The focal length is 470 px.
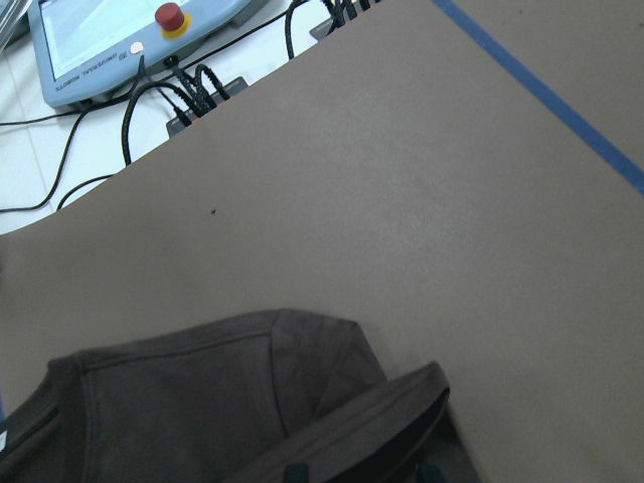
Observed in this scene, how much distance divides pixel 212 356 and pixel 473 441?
0.150m

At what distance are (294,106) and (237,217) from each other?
0.093 metres

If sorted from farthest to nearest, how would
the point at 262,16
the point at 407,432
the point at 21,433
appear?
the point at 262,16
the point at 21,433
the point at 407,432

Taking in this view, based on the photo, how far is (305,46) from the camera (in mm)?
468

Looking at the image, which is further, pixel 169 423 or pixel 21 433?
pixel 21 433

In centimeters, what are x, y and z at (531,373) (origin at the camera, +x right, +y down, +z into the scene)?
(10.3, 6.6, 23.1)

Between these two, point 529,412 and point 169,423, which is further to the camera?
point 169,423

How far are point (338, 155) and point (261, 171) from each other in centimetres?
5.5

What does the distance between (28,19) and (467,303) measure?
681 millimetres

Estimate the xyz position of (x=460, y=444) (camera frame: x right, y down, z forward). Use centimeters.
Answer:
(6.6, 9.9, 22.5)

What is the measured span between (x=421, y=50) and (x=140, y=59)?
323 millimetres

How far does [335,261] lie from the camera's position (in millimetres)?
281

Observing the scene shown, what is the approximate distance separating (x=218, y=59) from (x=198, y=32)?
3.3 cm

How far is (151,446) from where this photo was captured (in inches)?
10.38

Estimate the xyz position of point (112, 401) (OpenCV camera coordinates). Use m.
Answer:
(-0.127, 0.098, 0.281)

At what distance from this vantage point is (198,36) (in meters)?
0.496

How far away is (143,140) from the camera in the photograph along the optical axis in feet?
1.605

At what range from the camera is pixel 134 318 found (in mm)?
300

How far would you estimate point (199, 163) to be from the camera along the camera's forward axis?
336mm

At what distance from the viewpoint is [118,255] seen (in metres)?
0.322

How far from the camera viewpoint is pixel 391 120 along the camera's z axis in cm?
31.0

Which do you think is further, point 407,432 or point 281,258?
point 281,258

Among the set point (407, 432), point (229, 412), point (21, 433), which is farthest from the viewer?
point (21, 433)
